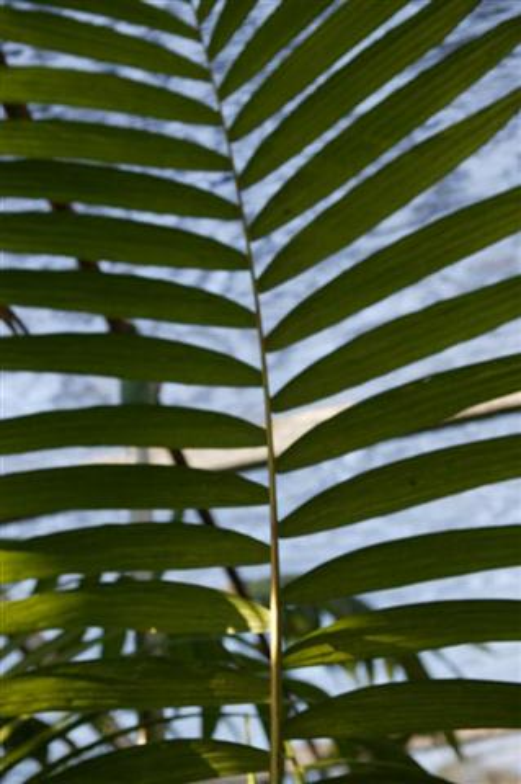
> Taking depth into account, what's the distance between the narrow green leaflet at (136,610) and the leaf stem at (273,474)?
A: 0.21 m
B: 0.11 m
B
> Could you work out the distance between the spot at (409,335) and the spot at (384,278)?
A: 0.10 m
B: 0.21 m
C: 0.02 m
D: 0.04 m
D
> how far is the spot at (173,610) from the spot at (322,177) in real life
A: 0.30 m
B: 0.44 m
A
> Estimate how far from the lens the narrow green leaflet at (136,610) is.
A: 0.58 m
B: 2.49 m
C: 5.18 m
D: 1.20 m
D
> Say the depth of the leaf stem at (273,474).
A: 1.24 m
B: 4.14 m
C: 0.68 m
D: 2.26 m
A
